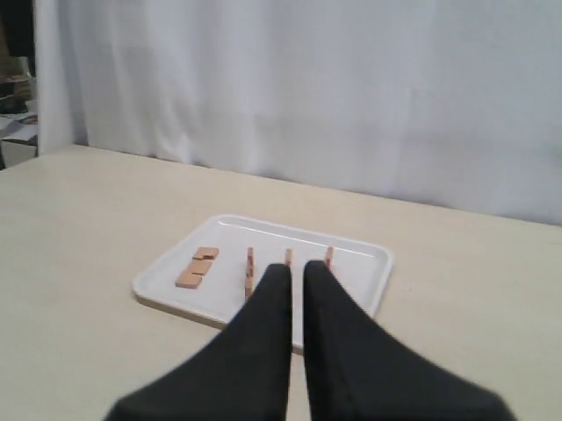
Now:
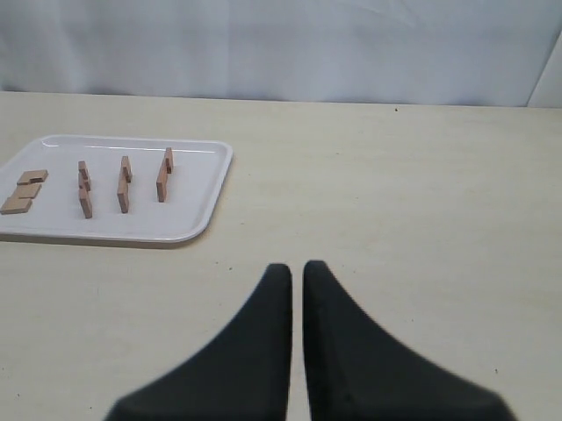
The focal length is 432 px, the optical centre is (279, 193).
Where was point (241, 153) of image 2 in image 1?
[402, 262]
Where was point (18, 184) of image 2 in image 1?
[193, 259]
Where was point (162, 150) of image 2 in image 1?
[324, 246]
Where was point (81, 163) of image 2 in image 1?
[249, 250]
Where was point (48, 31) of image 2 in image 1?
[239, 121]
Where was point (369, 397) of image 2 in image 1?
on the gripper
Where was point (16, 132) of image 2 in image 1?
[197, 206]
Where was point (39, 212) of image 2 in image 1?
[206, 291]
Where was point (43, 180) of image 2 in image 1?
[214, 258]
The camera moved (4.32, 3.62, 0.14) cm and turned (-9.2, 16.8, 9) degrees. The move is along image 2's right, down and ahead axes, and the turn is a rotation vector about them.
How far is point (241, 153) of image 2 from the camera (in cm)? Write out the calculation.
In image 1: (402, 262)
Lens distortion: small
Corrected for the turn = (402, 262) rotated by (9.2, -16.8, -9) degrees = (275, 181)
Parallax in x = 275 − 241 = 34 px
Pixels from centre = 275 − 279 = -4 px
Depth = (focal length × move right − pixels from centre × move ahead) ÷ parallax = (432 × 4.32 − (-4) × 0.14) ÷ 34 = (1866.24 − (-0.56)) ÷ 34 = 1866.8 ÷ 34 = 54.9 cm
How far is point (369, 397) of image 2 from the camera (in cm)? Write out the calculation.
In image 1: it moves with the camera, so can't triangulate
Estimated depth ≈ 5.5 cm
